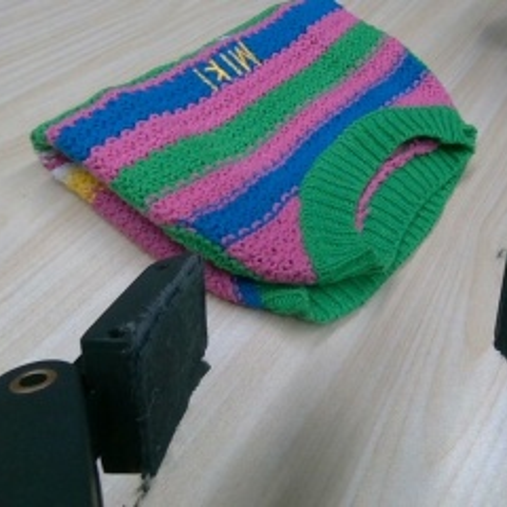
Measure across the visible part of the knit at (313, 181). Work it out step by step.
Physical size ~ 12.8 cm
Opposite edges: (173, 63), (406, 259)
Apparent size = sqrt((406 - 173)**2 + (259 - 63)**2) = 304 px
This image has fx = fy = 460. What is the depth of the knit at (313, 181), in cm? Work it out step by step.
Depth = focal length * physical size / apparent size = 460 * 12.8 / 304 = 19.4 cm
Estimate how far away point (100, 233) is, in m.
0.170
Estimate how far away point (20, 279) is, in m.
0.154
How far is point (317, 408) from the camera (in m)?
0.144
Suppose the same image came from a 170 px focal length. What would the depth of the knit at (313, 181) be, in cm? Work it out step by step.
Depth = focal length * physical size / apparent size = 170 * 12.8 / 304 = 7.2 cm
